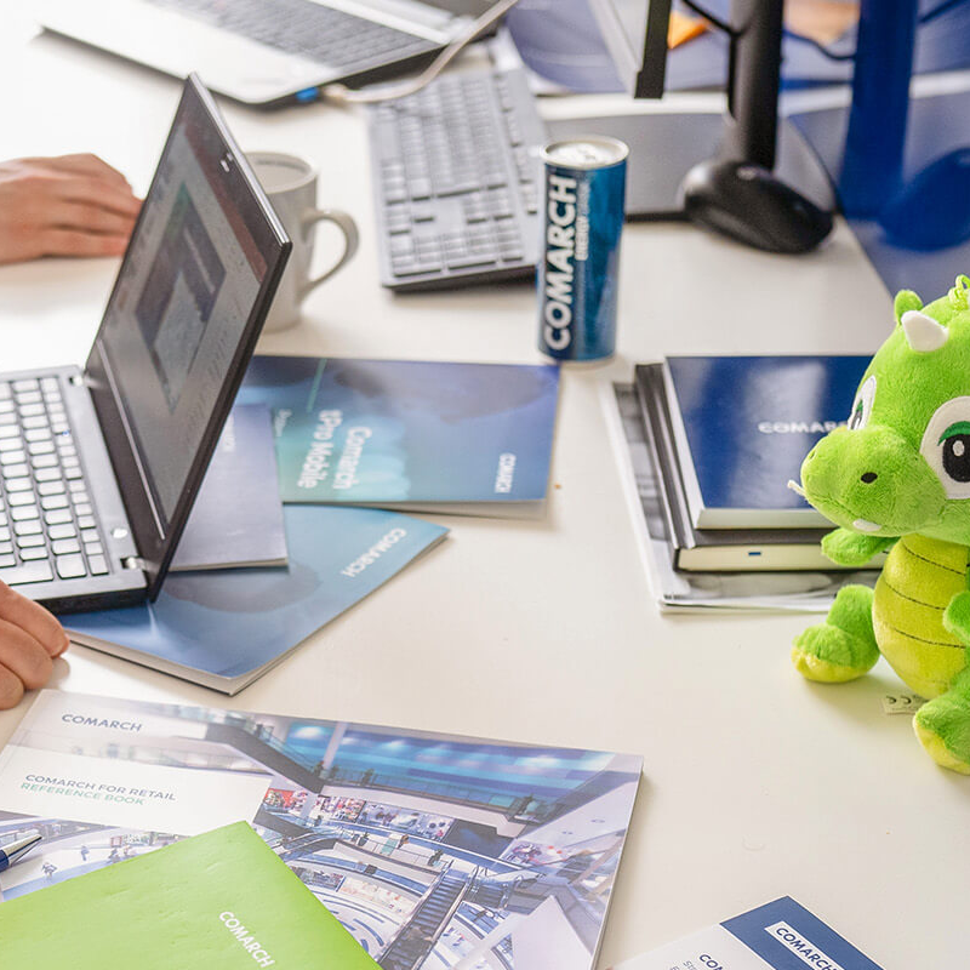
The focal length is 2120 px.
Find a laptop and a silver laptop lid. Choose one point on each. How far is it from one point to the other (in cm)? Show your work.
Laptop: at (51, 427), depth ≈ 125.8 cm
Silver laptop lid: at (182, 321), depth ≈ 115.5 cm
Gap in the image plane ≈ 9.5 cm
Depth gap = 125.8 − 115.5 = 10.3 cm
Total distance = √(gap in the image plane² + depth gap²) = √(9.5² + 10.3²) = 14.0 cm
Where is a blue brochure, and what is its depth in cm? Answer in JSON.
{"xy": [261, 599], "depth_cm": 109.8}
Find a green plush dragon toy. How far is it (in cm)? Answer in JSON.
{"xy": [957, 508], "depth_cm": 92.1}
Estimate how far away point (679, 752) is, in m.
0.984
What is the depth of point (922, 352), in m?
0.920
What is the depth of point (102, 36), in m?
1.878
